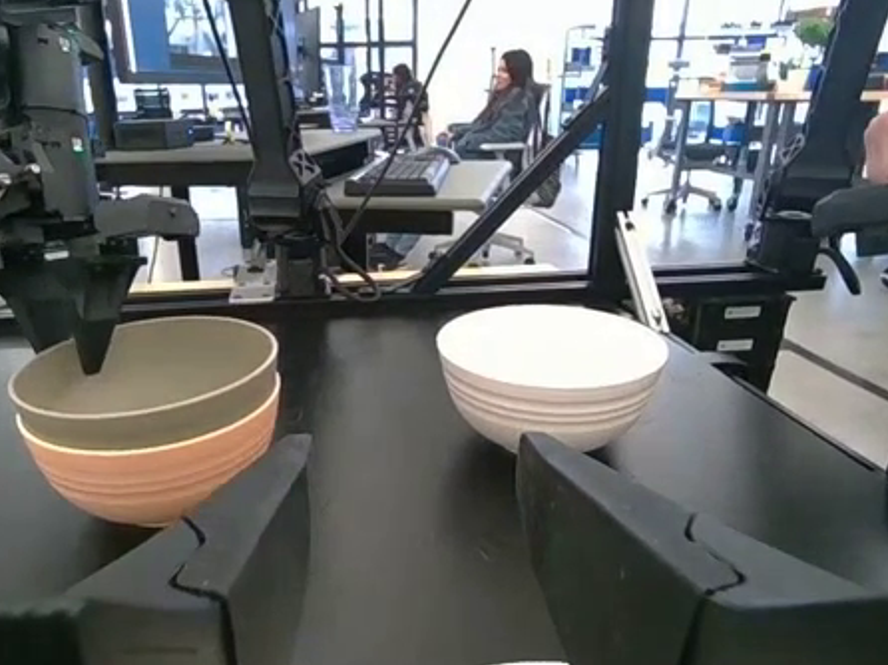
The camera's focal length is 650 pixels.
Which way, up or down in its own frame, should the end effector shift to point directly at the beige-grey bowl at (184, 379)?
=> down
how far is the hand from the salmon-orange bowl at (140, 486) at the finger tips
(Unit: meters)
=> 0.258 metres
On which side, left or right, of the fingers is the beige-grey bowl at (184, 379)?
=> left
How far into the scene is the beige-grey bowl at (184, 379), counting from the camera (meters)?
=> 0.446 metres
